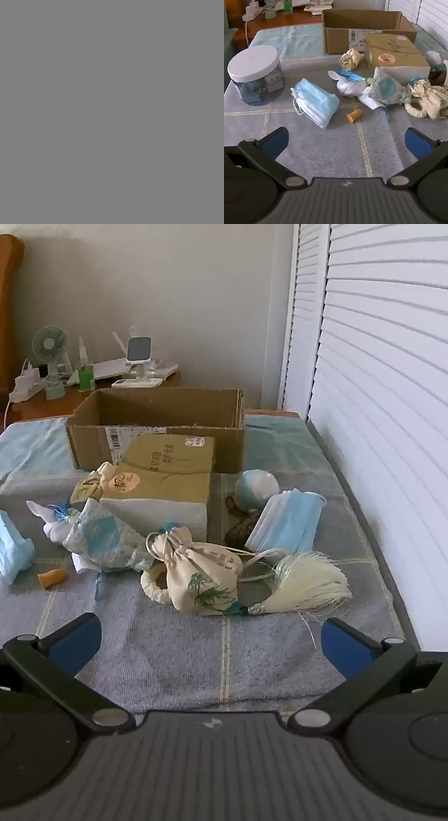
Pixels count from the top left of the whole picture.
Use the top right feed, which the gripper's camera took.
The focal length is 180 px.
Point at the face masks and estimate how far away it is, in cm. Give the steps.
Pixel: (317, 101)
Endpoints: (304, 115), (320, 88)
Size in the image = sqrt((320 - 304)^2 + (115 - 88)^2) = 31 px
Real size ≈ 4.8 cm
Distance = focal length * real size / size in the image = 180 * 4.8 / 31 = 27.9 cm
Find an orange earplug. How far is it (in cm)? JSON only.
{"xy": [354, 116], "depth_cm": 27.1}
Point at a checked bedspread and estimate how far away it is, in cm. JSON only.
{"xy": [325, 148], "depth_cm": 23.9}
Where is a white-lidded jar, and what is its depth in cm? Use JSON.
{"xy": [255, 74], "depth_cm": 25.6}
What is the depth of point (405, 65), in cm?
28.9
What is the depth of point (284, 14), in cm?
82.1
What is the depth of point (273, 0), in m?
0.779
